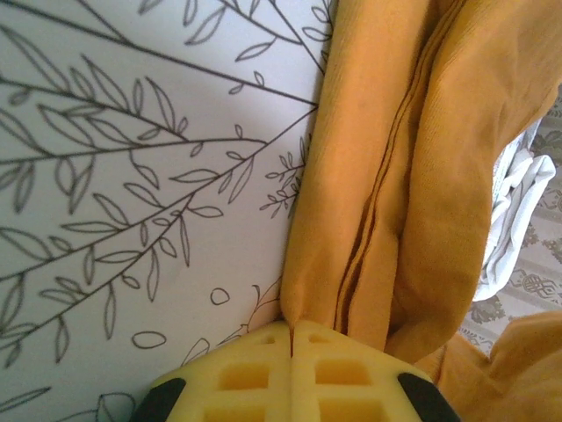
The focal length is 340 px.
Q: Tell me the distance between the camera and pixel (x=438, y=220). Report lengths in millimetres.
A: 96 millimetres
Q: Between pixel (x=259, y=307) and pixel (x=531, y=176), which is further from where the shot was taken?
A: pixel (x=531, y=176)
Q: Based on this photo, what's the distance between pixel (x=306, y=134) and pixel (x=438, y=220) (millimetres)?
A: 49 millimetres
Q: What's the distance to pixel (x=313, y=184) from the camera position (millimetres)?
A: 75 millimetres
Q: Pixel (x=306, y=134): more than 32 millimetres from the lens or not? Answer yes or no.
A: yes
Q: Need to know the nearer one: pixel (x=248, y=141) or pixel (x=399, y=137).
A: pixel (x=248, y=141)
